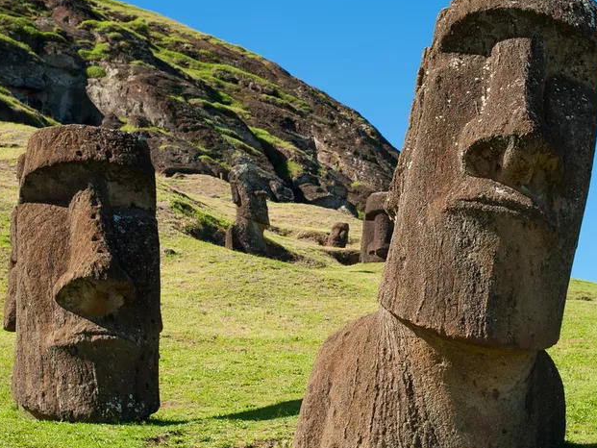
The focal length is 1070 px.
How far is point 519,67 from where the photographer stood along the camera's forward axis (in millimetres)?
8644

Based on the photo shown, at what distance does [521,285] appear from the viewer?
27.9 feet

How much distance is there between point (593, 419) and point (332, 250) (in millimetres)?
30227

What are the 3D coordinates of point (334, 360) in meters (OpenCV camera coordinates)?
(0.33, 1.26, 9.84)

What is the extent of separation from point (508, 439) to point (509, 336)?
0.99 meters

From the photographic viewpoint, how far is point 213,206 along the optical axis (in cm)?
4774

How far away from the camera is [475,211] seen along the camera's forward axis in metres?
8.45

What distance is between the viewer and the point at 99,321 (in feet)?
41.8

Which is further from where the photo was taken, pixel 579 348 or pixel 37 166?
pixel 579 348

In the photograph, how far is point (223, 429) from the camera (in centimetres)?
1251

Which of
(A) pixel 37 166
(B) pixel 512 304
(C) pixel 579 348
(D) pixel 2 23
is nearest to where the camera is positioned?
(B) pixel 512 304

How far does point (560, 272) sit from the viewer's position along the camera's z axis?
8.80 m

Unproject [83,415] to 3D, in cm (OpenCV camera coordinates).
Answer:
(-253, 226, 1270)

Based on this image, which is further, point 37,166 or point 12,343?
point 12,343

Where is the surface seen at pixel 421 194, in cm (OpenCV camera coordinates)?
(102, -24, 882)

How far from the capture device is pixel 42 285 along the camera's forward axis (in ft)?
42.9

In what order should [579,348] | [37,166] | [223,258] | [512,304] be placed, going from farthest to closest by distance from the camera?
[223,258] > [579,348] > [37,166] > [512,304]

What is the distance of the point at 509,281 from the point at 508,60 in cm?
182

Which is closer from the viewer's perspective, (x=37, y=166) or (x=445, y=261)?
(x=445, y=261)

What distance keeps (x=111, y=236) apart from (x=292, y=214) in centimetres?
4202

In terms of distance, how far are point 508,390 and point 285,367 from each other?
9428mm

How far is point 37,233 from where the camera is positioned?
13.2 metres

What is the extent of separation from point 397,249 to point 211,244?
2549 cm
